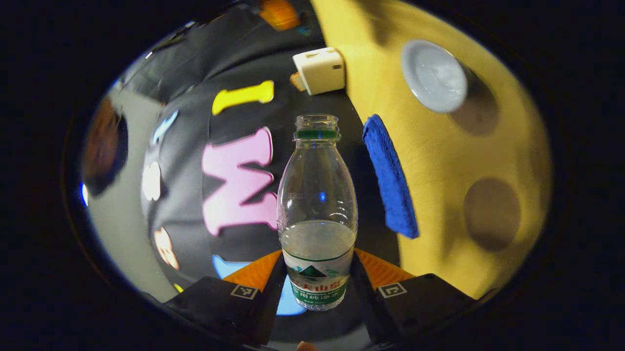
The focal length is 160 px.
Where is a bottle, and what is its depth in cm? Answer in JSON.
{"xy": [318, 208], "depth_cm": 9.6}
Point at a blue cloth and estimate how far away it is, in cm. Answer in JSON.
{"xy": [389, 172], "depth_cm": 31.2}
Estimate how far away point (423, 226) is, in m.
0.223
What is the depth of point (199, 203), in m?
0.433
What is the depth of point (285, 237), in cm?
10.2
